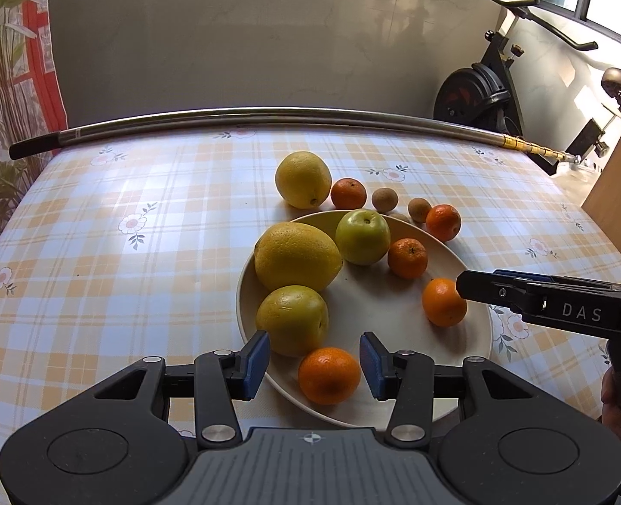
Question: Determine whether the spot at [318, 76] is positioned farther from the camera than the spot at [258, 251]. (yes/no)
Answer: Yes

Question: how far is the spot at [141, 376] from the spot at [258, 251] in real life
Answer: Close to 14.7 cm.

Question: The spot at [490, 116] is how far from the camera?
Answer: About 105.8 cm.

Question: Is the distance from the camera to the spot at [507, 292] smaller than the distance from the camera to the spot at [171, 374]? (yes/no)
Answer: No

Question: What depth does the camera see the spot at [141, 376] at?
Answer: It's roughly 8.3 cm from the lens.

Question: how far apart the spot at [507, 292] and the spot at [318, 76]
Answer: The distance is about 143.8 cm.

